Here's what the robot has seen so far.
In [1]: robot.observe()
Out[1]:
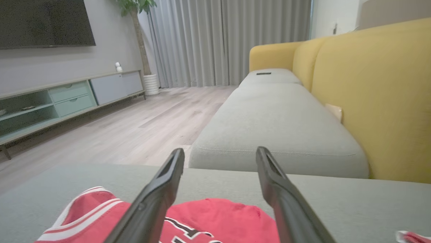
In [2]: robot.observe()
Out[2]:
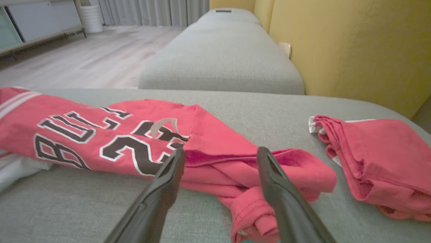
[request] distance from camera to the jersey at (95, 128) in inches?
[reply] 7.8in
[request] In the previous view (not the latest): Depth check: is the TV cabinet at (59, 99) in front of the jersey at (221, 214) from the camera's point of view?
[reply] No
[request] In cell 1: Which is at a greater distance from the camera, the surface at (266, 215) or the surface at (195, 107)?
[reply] The surface at (195, 107)
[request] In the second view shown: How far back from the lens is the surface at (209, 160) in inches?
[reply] 6.4in
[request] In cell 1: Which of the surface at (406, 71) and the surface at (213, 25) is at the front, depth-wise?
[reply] The surface at (406, 71)
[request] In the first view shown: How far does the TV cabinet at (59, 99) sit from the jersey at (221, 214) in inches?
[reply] 89.7in
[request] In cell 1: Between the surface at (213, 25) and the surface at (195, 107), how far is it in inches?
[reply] 76.7in
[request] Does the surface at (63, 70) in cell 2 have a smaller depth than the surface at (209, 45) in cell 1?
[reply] Yes
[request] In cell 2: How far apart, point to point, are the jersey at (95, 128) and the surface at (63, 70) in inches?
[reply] 73.4in
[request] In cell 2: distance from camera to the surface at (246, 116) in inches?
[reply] 11.9in
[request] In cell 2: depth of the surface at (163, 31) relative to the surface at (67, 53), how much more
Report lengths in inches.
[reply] 42.0in
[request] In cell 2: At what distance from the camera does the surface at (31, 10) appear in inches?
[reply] 71.3in
